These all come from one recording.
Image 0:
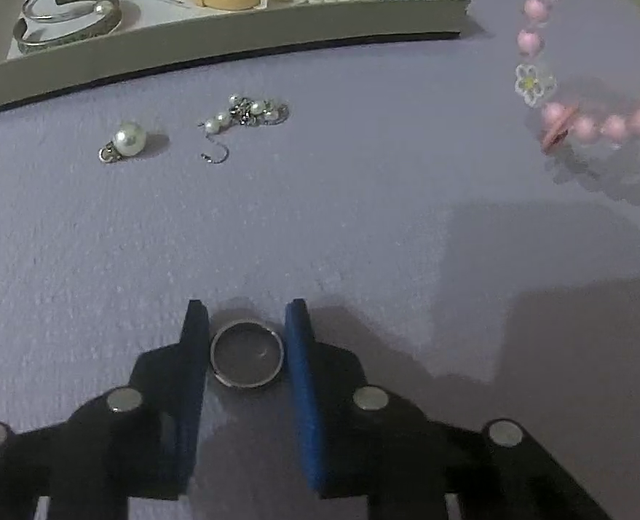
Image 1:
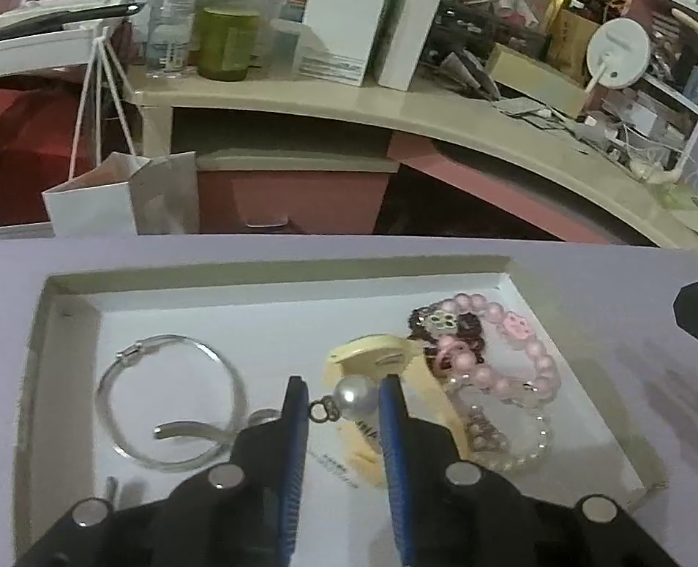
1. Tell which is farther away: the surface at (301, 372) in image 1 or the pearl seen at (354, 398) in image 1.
The surface at (301, 372) in image 1 is further.
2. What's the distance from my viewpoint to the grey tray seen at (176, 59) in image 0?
About 18.5 cm.
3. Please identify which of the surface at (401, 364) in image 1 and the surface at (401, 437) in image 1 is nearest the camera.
The surface at (401, 437) in image 1 is nearer the lens.
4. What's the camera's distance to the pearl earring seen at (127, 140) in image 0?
Maybe 15.3 cm.
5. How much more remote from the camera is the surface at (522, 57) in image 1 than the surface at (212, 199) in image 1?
Around 16.0 cm deeper.
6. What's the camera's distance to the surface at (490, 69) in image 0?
The depth is 22.9 cm.
